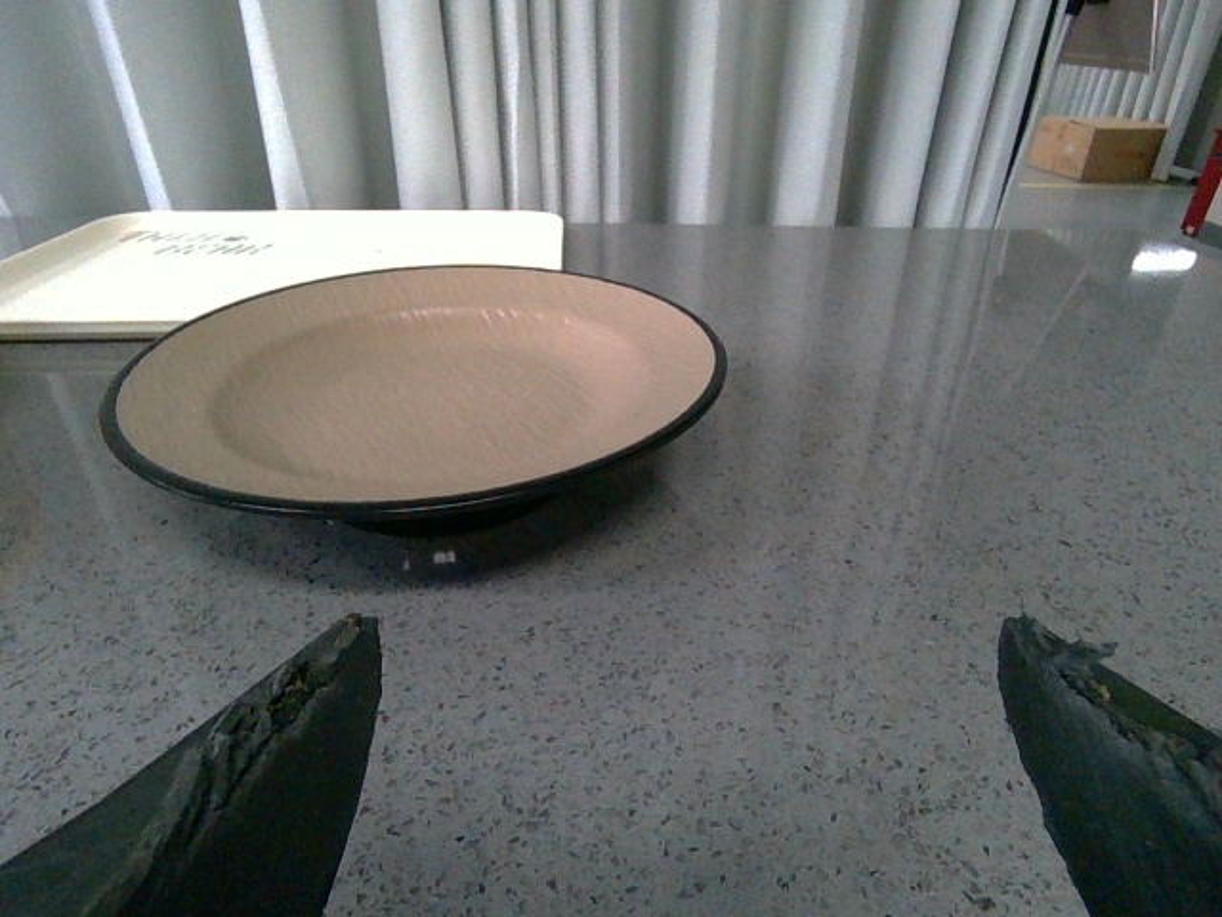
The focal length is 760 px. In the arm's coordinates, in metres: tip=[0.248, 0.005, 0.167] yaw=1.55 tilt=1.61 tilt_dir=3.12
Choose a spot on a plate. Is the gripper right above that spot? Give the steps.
Plate: at (413, 383)
Where the gripper would land: below the picture
Gap right in the picture ~ -0.096 m
Gap up in the picture ~ 0.230 m
Picture right, in the arm's axes = (cos(yaw), sin(yaw)) = (cos(1.55), sin(1.55)) = (0.021, 1.000)
Picture up, in the arm's axes = (-sin(yaw), cos(yaw)) = (-1.000, 0.021)
Move = gap right * picture right + gap up * picture up = -0.096 * (0.021, 1.000) + 0.230 * (-1.000, 0.021) = (-0.232, -0.091) m
New position = tip + move = (0.248, 0.005) + (-0.232, -0.091) = (0.016, -0.086) m
Distance to move = sqrt((-0.232)**2 + (-0.091)**2) = 0.249 m
Lined up (within 0.02 m)? 0.249 >= 0.02, so no
